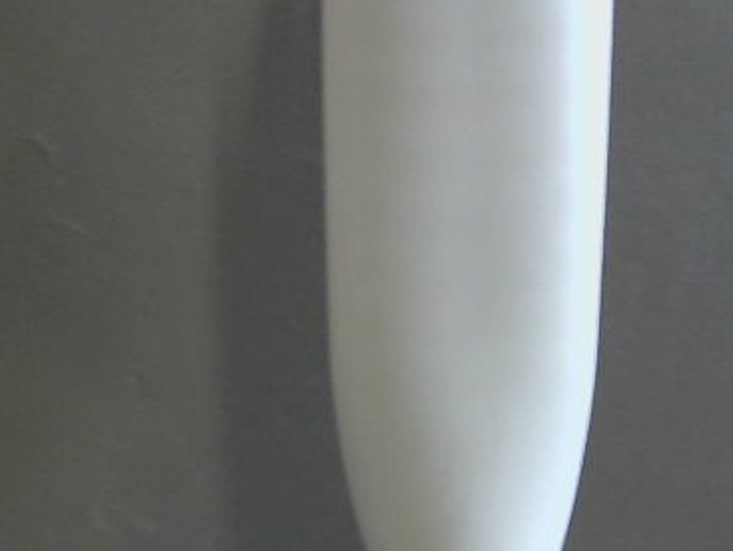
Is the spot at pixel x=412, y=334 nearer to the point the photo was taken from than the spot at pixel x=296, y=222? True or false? true
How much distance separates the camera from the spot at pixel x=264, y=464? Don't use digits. twenty-three centimetres
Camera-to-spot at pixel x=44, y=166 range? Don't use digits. twenty-three centimetres
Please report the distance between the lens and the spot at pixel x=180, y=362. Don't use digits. twenty-three centimetres
